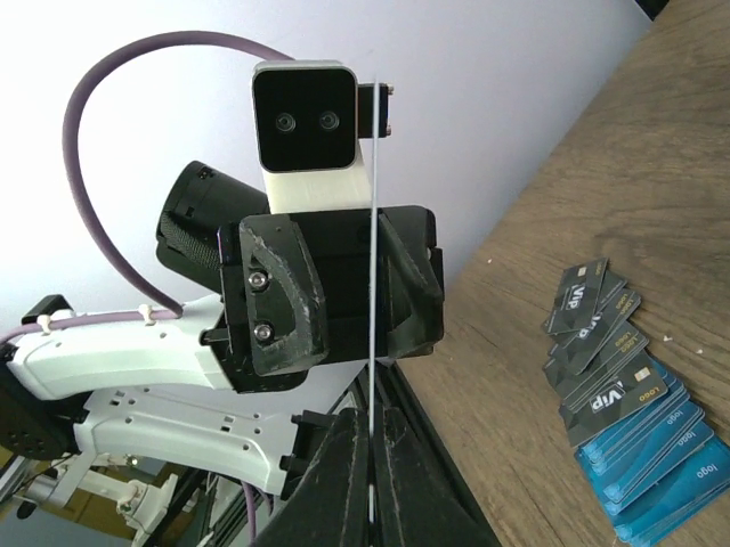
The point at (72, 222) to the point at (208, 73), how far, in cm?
Roughly 28.7 cm.
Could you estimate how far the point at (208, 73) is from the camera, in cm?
Roughly 60.4 cm.
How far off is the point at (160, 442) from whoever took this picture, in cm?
Roughly 40.8 cm.
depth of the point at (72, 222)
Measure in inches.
Roughly 24.7 in.
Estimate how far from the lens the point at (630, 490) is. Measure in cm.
Roughly 29.5 cm.
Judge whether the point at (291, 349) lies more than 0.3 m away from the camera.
No.
